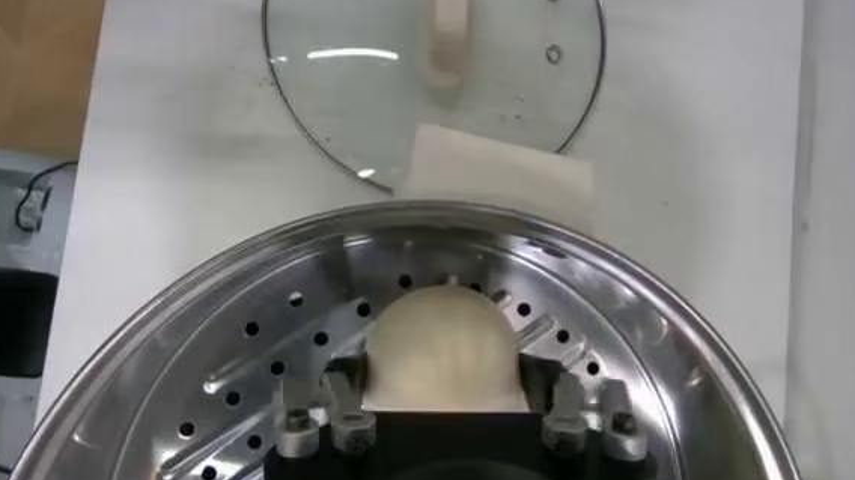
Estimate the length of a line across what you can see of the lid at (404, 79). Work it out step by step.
True span ≈ 26.9 cm
Endpoints: (276, 79), (599, 79)
Span in the image = 599 - 276 = 323 px
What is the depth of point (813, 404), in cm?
40.2
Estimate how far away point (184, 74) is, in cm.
38.3
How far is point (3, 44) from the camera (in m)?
1.066
